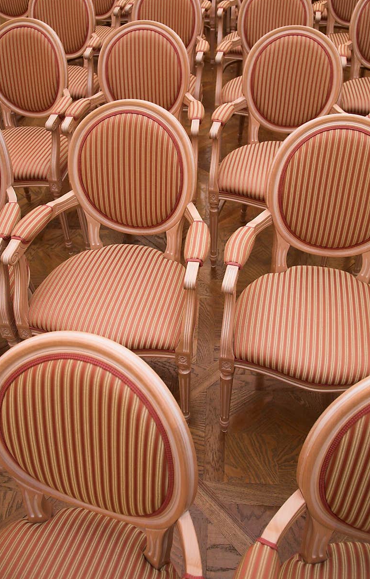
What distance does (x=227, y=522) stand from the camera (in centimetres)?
115

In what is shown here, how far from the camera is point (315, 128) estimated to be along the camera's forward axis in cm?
116

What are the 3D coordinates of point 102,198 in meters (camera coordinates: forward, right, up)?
(1.30, -0.21, 0.24)

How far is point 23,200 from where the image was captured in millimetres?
2131

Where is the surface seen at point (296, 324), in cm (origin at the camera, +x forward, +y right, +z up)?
(111, 25, -8)

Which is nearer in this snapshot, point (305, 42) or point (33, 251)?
point (305, 42)

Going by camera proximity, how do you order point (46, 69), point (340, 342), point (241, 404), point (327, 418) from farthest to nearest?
point (46, 69) > point (241, 404) > point (340, 342) > point (327, 418)

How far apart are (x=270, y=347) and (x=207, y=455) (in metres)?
0.39

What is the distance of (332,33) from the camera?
249cm

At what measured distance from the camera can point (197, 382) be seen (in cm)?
145

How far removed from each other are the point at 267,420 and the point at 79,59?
276 cm

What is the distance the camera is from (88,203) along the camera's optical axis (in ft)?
4.35

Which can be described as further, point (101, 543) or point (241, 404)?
point (241, 404)

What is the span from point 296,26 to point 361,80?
0.59 metres

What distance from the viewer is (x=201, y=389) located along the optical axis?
4.71 ft

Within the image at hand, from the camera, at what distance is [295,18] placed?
207 cm

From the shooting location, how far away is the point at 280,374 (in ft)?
3.54

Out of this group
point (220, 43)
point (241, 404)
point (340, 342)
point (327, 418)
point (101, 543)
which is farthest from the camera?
point (220, 43)

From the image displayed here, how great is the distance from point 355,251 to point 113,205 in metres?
0.63

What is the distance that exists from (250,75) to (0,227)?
970 mm

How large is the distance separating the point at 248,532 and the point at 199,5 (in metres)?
2.03

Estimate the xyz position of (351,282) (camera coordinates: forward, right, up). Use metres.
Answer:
(1.22, 0.41, 0.02)

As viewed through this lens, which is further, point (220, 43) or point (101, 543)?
point (220, 43)
